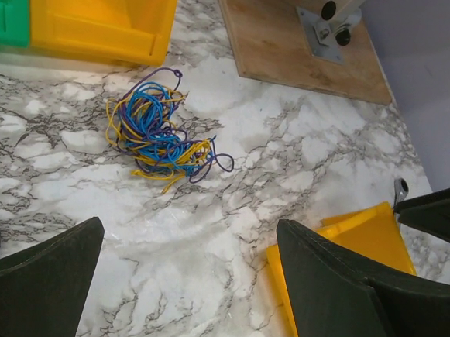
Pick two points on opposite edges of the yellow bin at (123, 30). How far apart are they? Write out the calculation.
Physical span ≈ 12.0 cm
Edges: (31, 32), (170, 32)
Apparent span = 170 − 31 = 139 px
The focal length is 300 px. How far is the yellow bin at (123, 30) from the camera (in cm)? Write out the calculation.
Depth = focal length × physical span ÷ apparent span = 300 × 12.0 ÷ 139 = 25.9 cm
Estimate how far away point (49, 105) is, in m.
0.261
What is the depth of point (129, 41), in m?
0.277
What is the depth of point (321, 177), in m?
0.450
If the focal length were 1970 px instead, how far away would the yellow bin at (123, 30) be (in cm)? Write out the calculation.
Depth = focal length × physical span ÷ apparent span = 1970 × 12.0 ÷ 139 = 170.1 cm
